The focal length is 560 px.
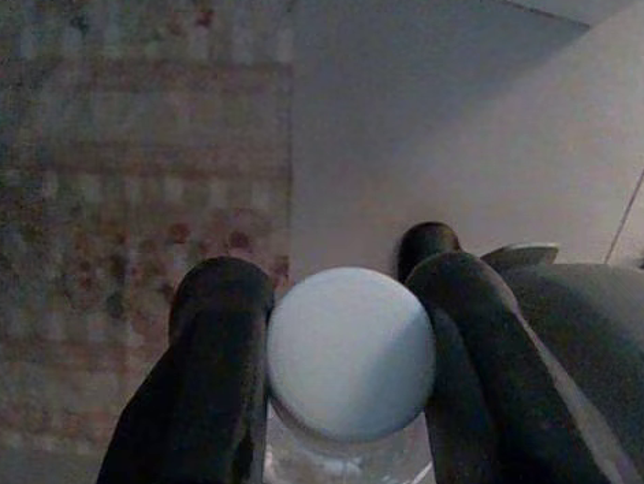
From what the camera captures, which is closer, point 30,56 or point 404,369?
point 404,369

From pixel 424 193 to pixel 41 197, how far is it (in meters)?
0.46

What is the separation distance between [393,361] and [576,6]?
0.58 meters

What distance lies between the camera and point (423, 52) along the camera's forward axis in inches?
23.90

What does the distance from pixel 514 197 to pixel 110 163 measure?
46.7 centimetres

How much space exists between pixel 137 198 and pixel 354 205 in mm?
260

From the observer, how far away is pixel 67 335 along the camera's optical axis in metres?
0.71

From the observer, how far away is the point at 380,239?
0.64 m

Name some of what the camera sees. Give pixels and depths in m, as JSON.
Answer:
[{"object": "patterned rug", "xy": [129, 198], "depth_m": 0.670}, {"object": "round pale cap", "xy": [349, 353], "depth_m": 0.081}]

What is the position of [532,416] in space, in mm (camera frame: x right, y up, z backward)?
(23, -19, -62)

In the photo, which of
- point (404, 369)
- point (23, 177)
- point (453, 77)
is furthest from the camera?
point (23, 177)

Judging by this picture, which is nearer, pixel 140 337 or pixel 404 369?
pixel 404 369

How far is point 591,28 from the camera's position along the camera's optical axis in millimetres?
589

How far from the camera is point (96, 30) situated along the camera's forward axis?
25.61 inches

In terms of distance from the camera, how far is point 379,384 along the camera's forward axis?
0.262 ft

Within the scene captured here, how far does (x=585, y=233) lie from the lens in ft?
2.01

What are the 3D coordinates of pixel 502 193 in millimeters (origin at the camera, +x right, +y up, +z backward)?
(195, 52, -614)

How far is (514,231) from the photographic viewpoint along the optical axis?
0.62m
